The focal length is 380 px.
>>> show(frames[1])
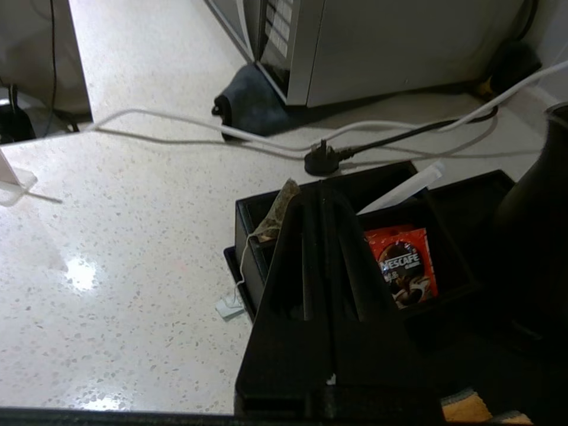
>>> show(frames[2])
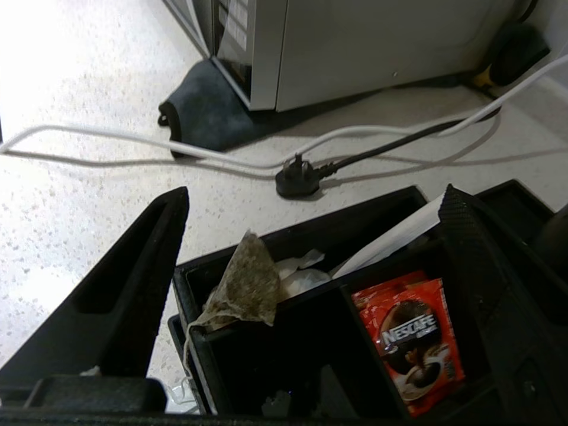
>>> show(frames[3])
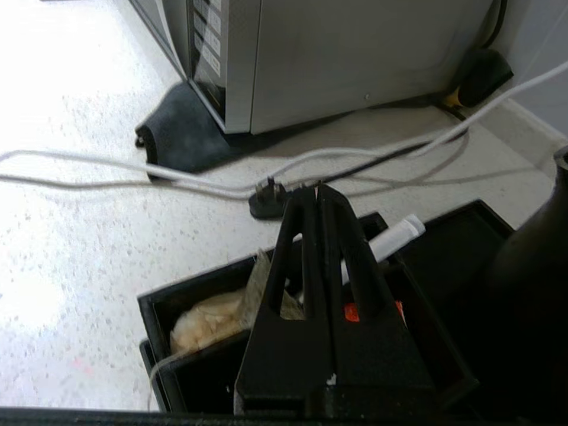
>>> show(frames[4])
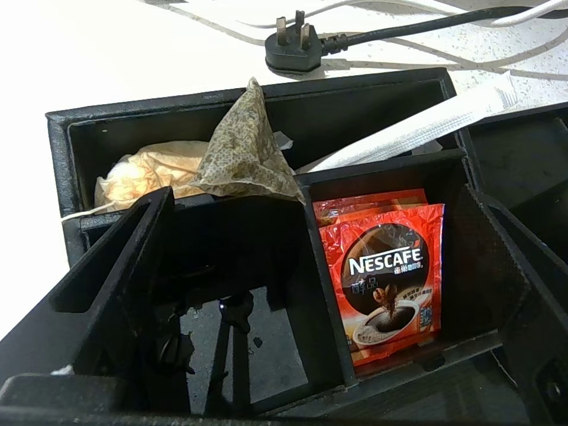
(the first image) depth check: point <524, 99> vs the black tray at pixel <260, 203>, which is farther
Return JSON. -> {"result": "point <524, 99>"}
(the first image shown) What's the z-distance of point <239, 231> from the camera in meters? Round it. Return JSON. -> {"result_m": 0.30}
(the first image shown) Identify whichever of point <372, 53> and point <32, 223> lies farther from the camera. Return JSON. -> {"result": "point <372, 53>"}
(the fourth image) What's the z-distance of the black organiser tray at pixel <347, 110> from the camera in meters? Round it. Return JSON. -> {"result_m": 0.17}
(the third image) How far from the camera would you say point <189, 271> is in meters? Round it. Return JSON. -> {"result_m": 0.31}
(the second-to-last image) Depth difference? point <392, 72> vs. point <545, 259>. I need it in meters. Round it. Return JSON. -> {"result_m": 0.25}
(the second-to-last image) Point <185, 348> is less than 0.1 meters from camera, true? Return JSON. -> {"result": false}
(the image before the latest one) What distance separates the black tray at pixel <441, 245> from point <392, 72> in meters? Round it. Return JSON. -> {"result_m": 0.22}
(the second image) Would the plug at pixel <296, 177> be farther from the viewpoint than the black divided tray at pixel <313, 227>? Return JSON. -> {"result": true}
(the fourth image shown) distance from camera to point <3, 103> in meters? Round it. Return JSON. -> {"result_m": 0.22}
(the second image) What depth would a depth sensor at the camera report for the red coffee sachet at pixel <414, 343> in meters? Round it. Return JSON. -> {"result_m": 0.23}
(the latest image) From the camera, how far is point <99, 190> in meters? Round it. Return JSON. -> {"result_m": 0.13}
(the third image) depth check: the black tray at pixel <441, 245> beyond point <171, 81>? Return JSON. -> {"result": false}
